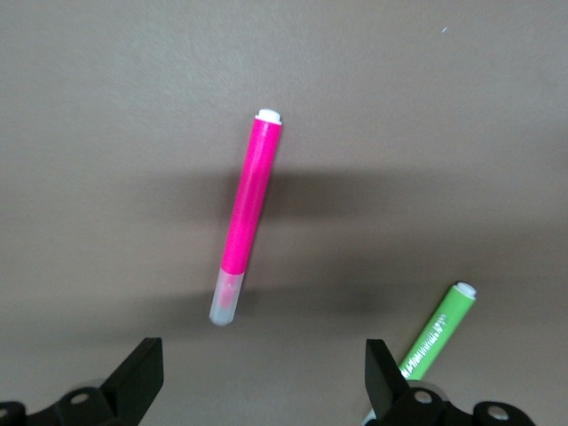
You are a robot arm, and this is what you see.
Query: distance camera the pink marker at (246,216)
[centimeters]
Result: About 19.4cm.
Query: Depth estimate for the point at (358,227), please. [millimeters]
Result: Around 210mm.
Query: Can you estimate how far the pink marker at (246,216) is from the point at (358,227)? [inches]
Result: Around 2.7in, point to point.
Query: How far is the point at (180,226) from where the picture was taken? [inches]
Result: Around 8.0in.
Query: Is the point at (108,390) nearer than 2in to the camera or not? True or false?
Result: false
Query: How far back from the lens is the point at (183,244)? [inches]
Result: About 8.1in.
